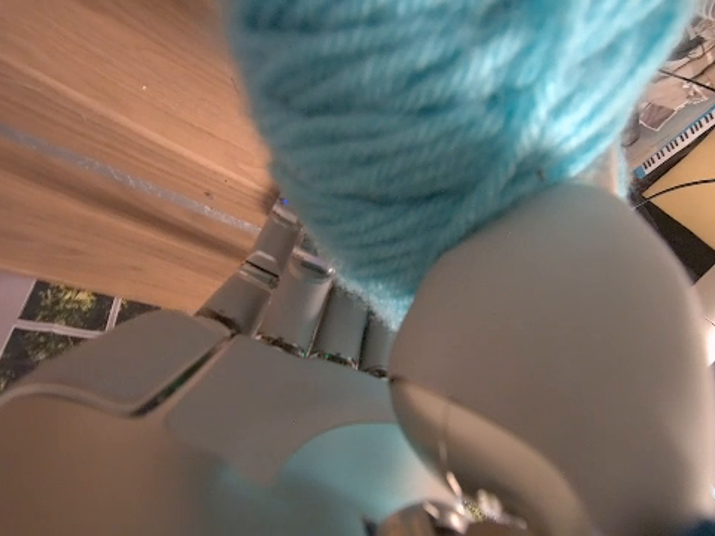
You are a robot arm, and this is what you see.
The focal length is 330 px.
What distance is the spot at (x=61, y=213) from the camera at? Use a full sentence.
The distance from the camera to the spot at (x=61, y=213) is 51.4 cm.
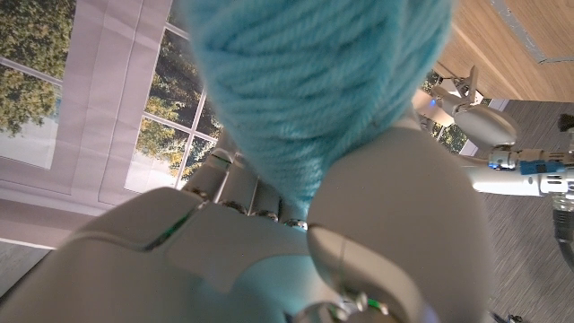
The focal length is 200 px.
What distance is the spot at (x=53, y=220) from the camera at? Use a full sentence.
The distance from the camera to the spot at (x=53, y=220) is 52.1 cm.
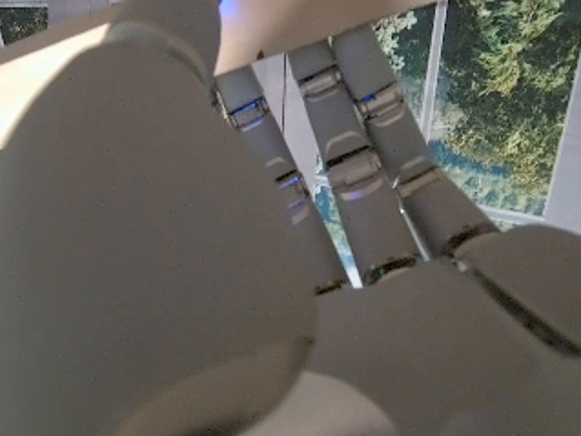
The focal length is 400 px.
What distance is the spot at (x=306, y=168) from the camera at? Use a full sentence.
The distance from the camera to the spot at (x=306, y=168) is 49.9 cm.
